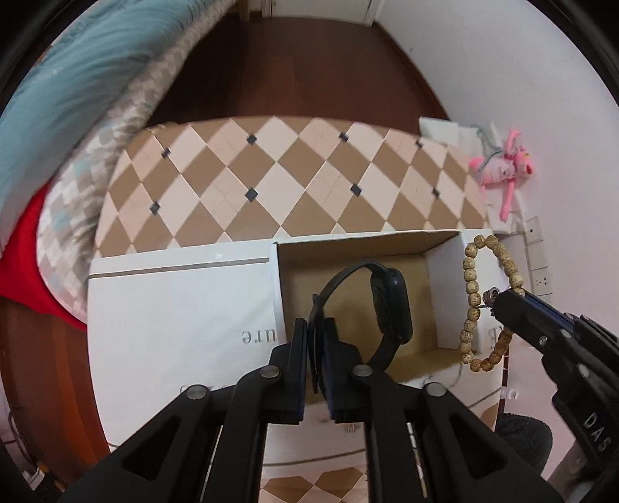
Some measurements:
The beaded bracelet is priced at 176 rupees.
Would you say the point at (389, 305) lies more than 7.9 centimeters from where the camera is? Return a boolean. true
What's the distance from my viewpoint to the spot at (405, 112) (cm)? ~96.0 centimeters
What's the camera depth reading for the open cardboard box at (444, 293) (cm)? ~23.0 centimeters
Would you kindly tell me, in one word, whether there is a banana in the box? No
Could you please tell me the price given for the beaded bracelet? The beaded bracelet is priced at 176 rupees.
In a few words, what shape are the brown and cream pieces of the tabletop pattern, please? Diamond shapes
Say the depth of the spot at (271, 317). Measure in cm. ~22.8 centimeters
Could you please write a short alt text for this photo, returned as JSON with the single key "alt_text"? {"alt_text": "A black gripper above a cardboard box holding a black curved object, with a string of beads hanging nearby"}
